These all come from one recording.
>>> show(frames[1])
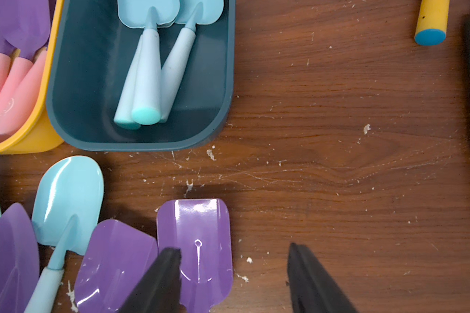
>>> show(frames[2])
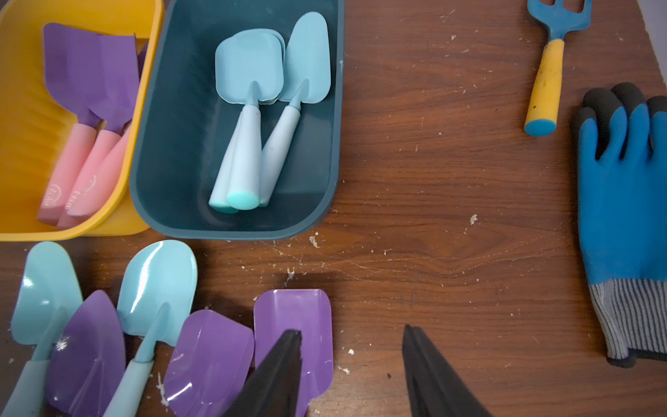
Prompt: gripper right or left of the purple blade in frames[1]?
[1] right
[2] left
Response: [1] right

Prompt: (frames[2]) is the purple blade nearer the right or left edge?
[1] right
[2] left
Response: [2] left

